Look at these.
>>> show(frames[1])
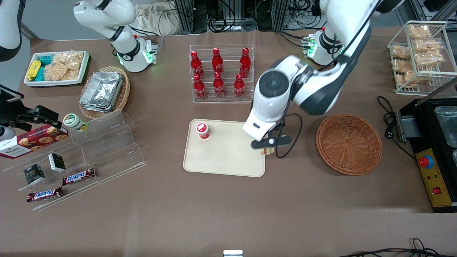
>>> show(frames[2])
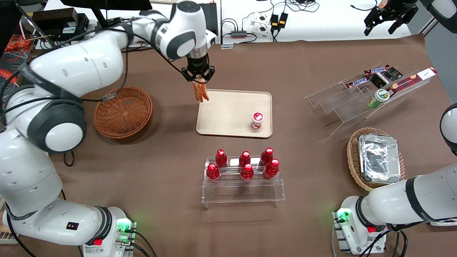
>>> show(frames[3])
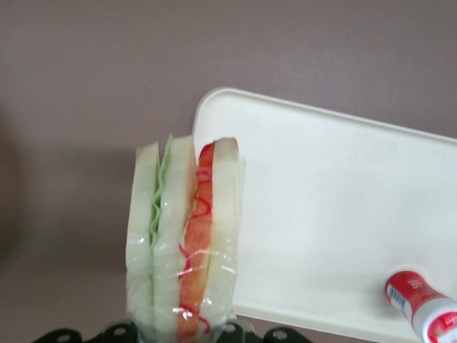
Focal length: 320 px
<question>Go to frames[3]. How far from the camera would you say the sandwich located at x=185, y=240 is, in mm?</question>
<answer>118 millimeters</answer>
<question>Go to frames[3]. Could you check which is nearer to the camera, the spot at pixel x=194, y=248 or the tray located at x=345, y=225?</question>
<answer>The spot at pixel x=194, y=248</answer>
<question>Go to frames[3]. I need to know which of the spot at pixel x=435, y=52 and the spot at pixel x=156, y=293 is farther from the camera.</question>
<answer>The spot at pixel x=435, y=52</answer>
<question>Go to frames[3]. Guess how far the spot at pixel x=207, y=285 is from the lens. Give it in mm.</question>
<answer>114 millimeters</answer>
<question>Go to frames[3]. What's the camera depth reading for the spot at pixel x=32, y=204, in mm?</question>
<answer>380 millimeters</answer>
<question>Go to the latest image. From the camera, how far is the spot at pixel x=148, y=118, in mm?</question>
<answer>367 millimeters</answer>
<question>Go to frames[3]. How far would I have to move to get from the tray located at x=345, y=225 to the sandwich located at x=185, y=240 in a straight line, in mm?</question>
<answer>313 millimeters</answer>
